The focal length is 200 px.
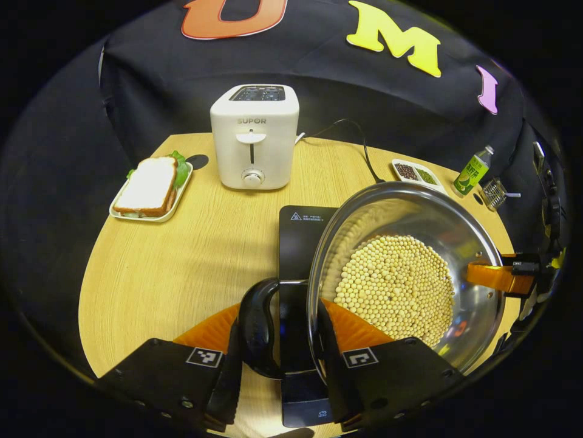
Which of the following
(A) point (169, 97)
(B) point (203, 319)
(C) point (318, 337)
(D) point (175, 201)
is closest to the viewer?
(C) point (318, 337)

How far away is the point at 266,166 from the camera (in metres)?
0.267

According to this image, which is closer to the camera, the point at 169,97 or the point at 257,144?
the point at 257,144

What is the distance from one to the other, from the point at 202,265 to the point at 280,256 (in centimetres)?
10.5

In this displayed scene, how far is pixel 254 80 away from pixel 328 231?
466mm

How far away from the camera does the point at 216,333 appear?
86mm

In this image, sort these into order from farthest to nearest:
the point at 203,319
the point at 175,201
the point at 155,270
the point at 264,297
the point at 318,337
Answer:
1. the point at 175,201
2. the point at 155,270
3. the point at 203,319
4. the point at 264,297
5. the point at 318,337

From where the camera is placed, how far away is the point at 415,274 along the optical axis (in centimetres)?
19.2

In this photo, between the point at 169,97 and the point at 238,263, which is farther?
the point at 169,97

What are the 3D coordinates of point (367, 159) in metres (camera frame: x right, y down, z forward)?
(0.185, -0.166, 0.428)

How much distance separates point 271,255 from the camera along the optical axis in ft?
0.804

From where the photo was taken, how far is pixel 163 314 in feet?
0.553

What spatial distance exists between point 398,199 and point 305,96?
0.409 metres

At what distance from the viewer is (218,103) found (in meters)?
0.202

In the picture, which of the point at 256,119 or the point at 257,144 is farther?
the point at 257,144

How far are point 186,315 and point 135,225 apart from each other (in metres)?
0.181

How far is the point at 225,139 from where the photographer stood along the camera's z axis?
0.224m

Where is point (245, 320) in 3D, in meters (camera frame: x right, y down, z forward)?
(-0.028, 0.070, 0.102)

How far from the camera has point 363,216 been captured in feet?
0.591

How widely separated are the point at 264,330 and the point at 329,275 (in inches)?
3.64

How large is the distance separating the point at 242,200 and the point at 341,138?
0.394 meters

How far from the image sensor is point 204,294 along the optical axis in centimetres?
19.8

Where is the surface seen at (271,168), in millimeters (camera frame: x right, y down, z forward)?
(-29, -82, 271)
